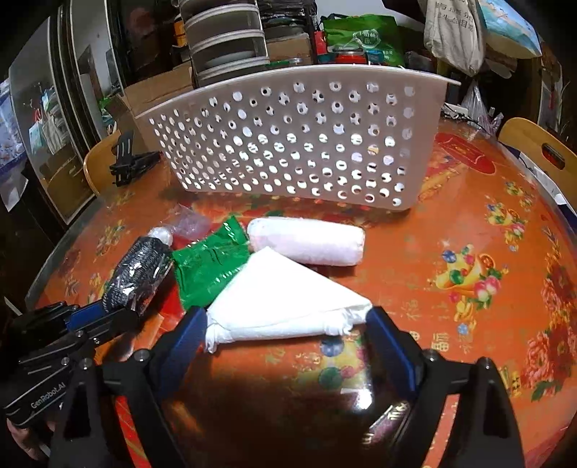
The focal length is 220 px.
dist point (427, 213) to the green packet at (206, 266)? No need to be exact. Spell it out. Write 'None' for anything that's not in the picture.
=> two hundred one millimetres
Give me the depth of the white roll. No need to be exact. Spell it out. Write 'None' for anything that's not in the picture.
=> one hundred forty-one millimetres
How far apart, point to point, are point (227, 107) and point (129, 124)? No need to be exact. Spell it out.
=> four hundred thirty-six millimetres
